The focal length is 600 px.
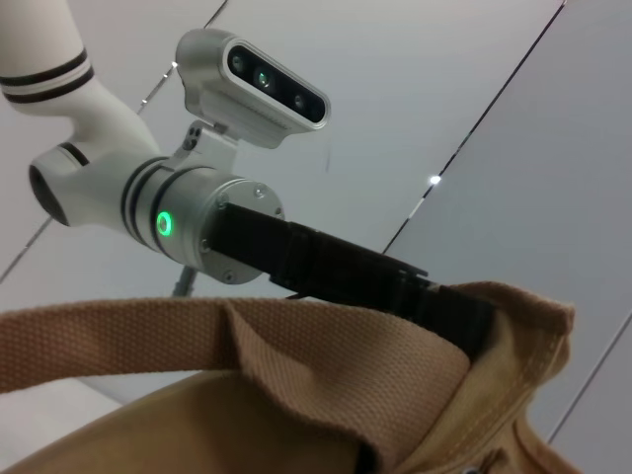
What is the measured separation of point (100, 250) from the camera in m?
0.74

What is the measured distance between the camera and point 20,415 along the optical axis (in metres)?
0.58

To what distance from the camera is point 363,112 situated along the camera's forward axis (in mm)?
849

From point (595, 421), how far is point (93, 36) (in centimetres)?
66.5

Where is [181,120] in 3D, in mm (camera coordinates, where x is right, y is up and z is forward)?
(-177, 147, 752)

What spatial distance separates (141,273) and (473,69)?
564mm

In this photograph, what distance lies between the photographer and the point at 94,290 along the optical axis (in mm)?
750

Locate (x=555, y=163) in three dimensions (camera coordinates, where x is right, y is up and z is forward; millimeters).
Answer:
(294, 95, 761)

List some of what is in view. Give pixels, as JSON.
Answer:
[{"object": "tan cloth", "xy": [295, 405]}]

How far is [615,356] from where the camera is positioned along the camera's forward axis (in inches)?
22.27

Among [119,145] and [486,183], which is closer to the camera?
[119,145]

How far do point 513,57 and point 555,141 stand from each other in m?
0.21

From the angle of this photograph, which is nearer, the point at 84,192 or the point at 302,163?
the point at 84,192

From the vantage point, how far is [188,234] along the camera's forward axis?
272mm

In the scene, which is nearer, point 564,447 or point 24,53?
point 24,53

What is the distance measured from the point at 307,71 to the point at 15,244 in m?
0.42

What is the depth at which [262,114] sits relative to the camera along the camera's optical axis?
304 millimetres

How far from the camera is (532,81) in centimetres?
88.5
